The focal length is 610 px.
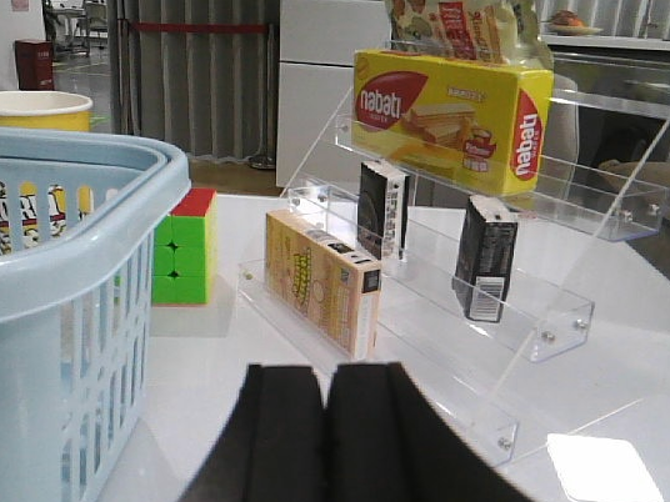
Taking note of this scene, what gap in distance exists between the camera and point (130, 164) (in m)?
0.387

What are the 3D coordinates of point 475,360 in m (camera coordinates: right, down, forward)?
(0.117, 0.091, 0.521)

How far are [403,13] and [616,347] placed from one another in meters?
0.353

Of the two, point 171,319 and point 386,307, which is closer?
point 171,319

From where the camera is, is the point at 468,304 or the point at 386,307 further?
the point at 386,307

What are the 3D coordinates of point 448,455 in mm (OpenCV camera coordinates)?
(15, 28, 85)

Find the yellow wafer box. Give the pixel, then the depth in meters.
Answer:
[449,114], 0.486 meters

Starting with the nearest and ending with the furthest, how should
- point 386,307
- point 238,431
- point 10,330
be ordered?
point 238,431
point 10,330
point 386,307

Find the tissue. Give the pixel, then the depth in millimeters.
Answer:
(486, 257), 405 millimeters

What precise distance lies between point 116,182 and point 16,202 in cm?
6.9

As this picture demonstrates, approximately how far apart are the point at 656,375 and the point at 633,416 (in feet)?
0.242

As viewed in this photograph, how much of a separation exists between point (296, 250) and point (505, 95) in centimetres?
21.4

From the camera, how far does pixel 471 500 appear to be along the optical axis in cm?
7.7

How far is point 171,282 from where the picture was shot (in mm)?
567

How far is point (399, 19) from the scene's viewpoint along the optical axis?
56.9cm

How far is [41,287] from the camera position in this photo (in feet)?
0.691

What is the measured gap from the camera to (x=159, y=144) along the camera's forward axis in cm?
38.4

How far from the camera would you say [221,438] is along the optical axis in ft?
0.296

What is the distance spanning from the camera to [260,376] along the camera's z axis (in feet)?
0.353
